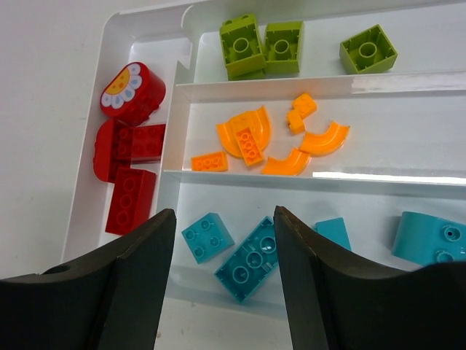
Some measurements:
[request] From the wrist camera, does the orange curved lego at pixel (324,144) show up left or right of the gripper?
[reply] Right.
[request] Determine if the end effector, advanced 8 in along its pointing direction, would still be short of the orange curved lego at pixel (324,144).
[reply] No.
